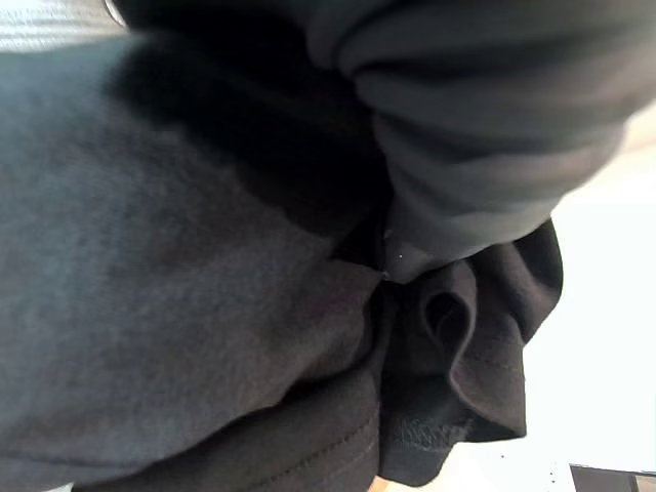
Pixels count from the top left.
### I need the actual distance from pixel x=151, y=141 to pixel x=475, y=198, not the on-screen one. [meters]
0.069

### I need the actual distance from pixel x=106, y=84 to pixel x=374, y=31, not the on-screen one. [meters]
0.055

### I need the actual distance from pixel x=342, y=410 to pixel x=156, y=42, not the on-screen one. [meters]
0.094

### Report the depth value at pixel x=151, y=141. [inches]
2.7

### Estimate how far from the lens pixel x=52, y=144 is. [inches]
2.5

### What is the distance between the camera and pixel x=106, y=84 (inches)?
2.6

